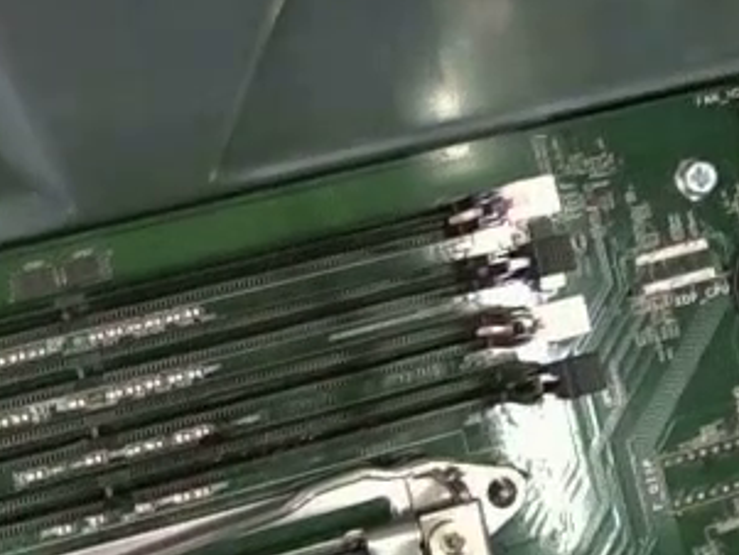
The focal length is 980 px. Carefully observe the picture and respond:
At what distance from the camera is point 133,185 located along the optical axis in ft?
0.459

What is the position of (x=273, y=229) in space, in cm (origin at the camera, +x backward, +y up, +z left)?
(-17.1, 0.8, 1.7)

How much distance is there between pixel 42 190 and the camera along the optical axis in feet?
0.424

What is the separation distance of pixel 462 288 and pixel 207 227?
4.6cm

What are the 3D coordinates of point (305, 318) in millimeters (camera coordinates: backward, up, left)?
(-171, -7, 11)

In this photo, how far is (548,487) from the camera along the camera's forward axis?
0.181m

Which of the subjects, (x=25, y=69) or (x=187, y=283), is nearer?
(x=25, y=69)

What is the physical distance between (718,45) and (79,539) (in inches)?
5.05

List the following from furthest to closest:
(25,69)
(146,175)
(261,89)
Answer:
(146,175) → (261,89) → (25,69)

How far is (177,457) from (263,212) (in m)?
0.045

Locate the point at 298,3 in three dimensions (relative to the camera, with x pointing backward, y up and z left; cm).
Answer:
(-7.6, 2.1, 0.6)

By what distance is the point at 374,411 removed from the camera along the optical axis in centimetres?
17.3

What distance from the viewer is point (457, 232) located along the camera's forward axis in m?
0.176

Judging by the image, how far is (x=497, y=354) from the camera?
17.7 cm

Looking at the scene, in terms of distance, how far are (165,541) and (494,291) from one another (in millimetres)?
71

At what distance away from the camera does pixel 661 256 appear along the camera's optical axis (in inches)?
7.44

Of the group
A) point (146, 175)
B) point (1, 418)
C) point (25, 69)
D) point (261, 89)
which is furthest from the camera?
point (1, 418)

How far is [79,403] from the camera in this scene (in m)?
0.162

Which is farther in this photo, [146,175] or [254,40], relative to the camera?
[146,175]

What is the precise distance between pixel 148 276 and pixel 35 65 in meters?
0.092

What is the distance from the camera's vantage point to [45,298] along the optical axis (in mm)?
162

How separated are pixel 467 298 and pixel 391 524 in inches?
1.64

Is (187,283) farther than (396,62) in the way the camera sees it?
Yes
